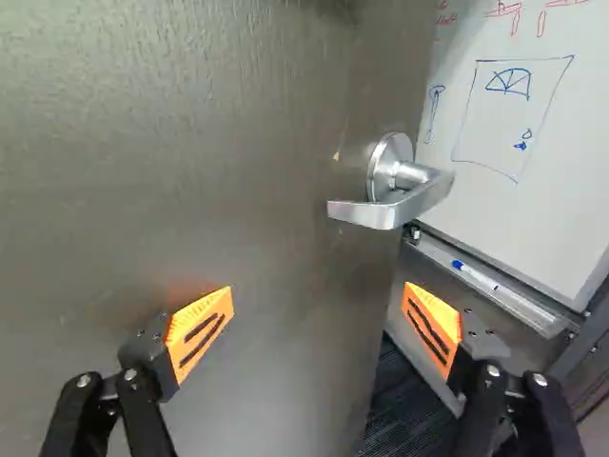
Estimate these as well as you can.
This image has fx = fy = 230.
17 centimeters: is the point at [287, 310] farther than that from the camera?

yep

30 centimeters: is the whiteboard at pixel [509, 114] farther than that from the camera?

yep

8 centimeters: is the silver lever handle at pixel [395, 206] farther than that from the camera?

yep

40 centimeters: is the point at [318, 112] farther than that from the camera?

nope

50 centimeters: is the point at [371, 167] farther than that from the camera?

nope

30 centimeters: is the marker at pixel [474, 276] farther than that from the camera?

yep

